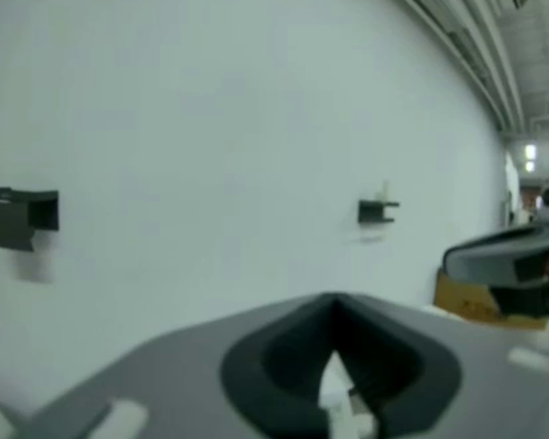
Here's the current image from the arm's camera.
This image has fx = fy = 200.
In terms of distance to the camera, which is greater: pixel (202, 47) or pixel (428, 224)?
A) pixel (428, 224) B) pixel (202, 47)
A) pixel (428, 224)
How far into the scene is pixel (363, 282), counting from the camera?
A) 97.0 inches B) 67.2 inches C) 46.5 inches D) 32.2 inches
D) 32.2 inches
Camera distance of pixel (290, 189)?
A) 17.3 inches B) 25.1 inches
B) 25.1 inches
Is distance camera to pixel (302, 313) smaller than 5 inches?
A) No B) Yes
B) Yes
Quick sanity check: pixel (501, 135) more than 50 inches out from the camera?
A) Yes B) No
A) Yes
How far off is pixel (480, 185) from whoever took this picture?
A) 56.7 inches B) 118.8 inches
A) 56.7 inches
